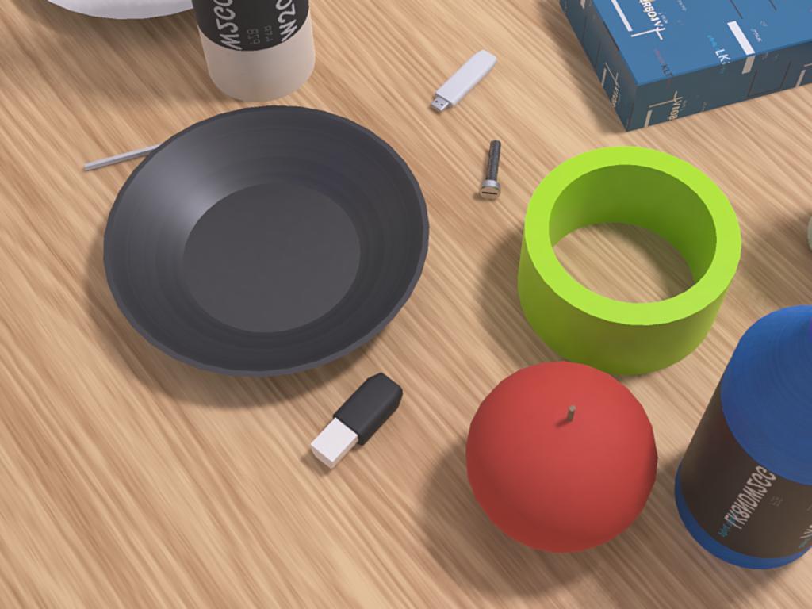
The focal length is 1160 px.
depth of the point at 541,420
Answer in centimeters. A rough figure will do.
46
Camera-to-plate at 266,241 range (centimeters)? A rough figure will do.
58
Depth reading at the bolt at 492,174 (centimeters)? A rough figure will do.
60
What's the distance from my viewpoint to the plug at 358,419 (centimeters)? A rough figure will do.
52
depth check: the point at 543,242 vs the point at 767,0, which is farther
point at 767,0
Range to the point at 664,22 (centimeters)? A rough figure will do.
61
